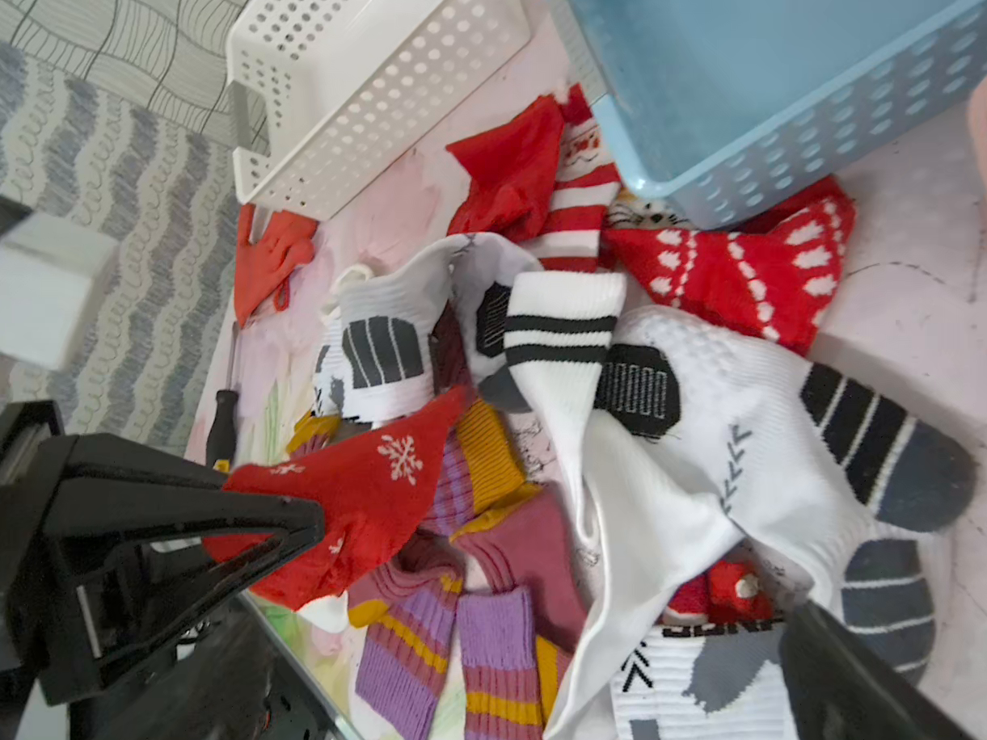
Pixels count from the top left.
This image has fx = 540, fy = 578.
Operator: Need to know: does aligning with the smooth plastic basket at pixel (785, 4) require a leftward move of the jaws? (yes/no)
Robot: No
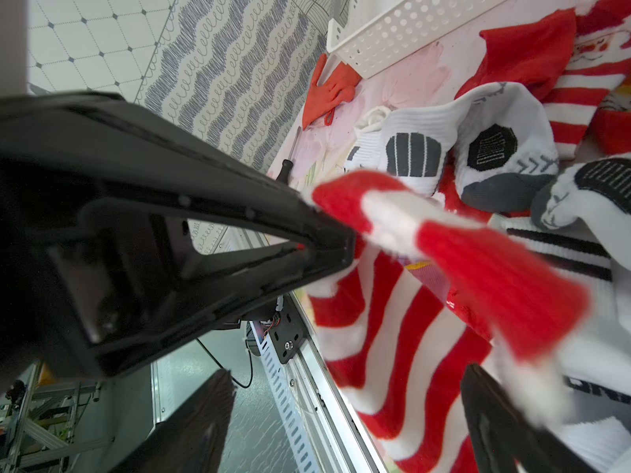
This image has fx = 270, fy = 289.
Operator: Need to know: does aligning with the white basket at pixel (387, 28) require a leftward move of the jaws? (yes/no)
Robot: No
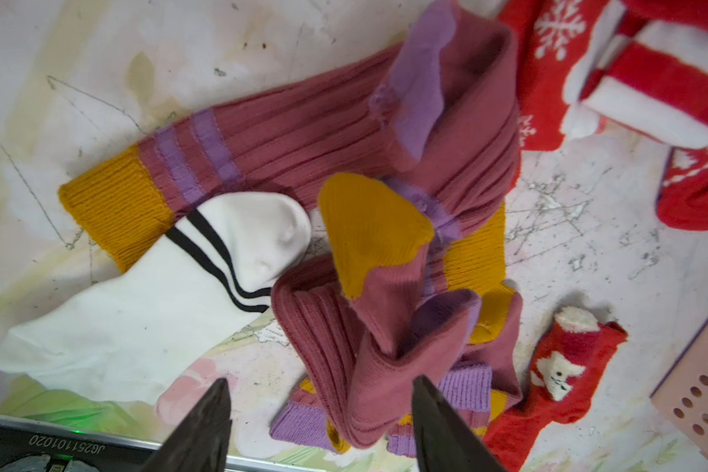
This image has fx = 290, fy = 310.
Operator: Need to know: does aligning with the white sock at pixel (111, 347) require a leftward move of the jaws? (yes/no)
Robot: Yes
